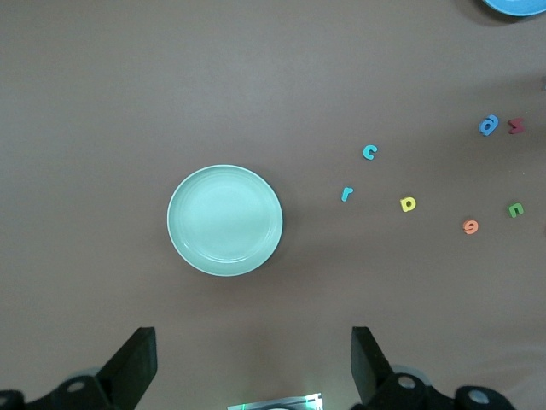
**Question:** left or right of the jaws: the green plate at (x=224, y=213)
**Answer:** Left

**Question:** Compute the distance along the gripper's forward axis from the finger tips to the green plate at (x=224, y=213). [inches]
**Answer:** Around 16.7 in

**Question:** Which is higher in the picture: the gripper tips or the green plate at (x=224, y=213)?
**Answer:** The green plate at (x=224, y=213)

